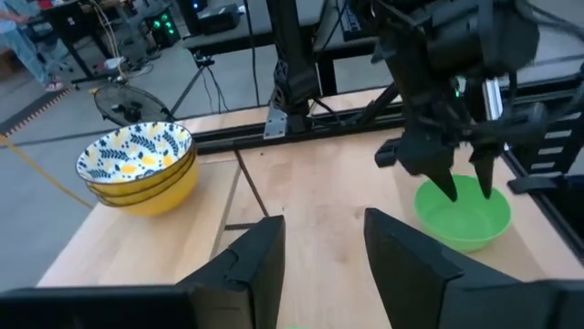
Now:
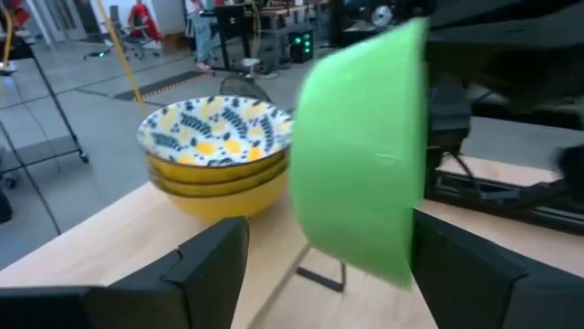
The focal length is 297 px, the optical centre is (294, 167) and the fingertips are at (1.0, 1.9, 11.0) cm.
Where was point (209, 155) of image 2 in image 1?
[133, 173]
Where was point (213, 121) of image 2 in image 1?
[125, 147]
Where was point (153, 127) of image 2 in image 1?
[85, 167]
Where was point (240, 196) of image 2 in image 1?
[172, 189]
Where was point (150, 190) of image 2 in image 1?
[104, 210]
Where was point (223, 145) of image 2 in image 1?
[140, 162]
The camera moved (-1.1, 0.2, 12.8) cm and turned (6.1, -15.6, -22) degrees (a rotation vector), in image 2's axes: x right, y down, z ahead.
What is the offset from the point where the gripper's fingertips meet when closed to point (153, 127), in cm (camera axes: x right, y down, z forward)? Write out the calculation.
In image 1: (85, 167)
Lens distortion: small
Without the rotation = (85, 167) rotated by (-6.1, 15.6, 22) degrees = (195, 142)
Parallax in x = 195 − 153 = 42 px
Pixels from centre = 195 − 294 = -99 px
Depth = (focal length × move right − pixels from centre × move ahead) / parallax = (297 × (-1.1) − (-99) × 12.8) / 42 = (-326.7 − (-1267.2)) / 42 = 940.5 / 42 = 22.4 cm
Right of the camera = (x − centre x) × depth / focal length = (153 − 294) × 22.4 / 297 = -10.6 cm
Down from the camera = (y − centre y) × depth / focal length = (127 − 167) × 22.4 / 297 = -3.0 cm
From the fingertips = (right, down, depth) − fingertips = (-10.6, -3.0, 22.4) − (1.0, 1.9, 11.0) = (-11.6, -4.9, 11.4) cm
Between the fingers? no
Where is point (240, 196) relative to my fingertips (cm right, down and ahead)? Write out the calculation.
In image 1: (172, 189)
Lens distortion: small, but the shift is too small to rely on once the turn is undone
Depth by eye ≈ 20.2 cm
Right of the camera = (x − centre x) × depth / focal length = (240 − 294) × 20.2 / 297 = -3.7 cm
Down from the camera = (y − centre y) × depth / focal length = (196 − 167) × 20.2 / 297 = 2.0 cm
From the fingertips = (right, down, depth) − fingertips = (-3.7, 2.0, 20.2) − (1.0, 1.9, 11.0) = (-4.7, 0.1, 9.2) cm
Between the fingers? no
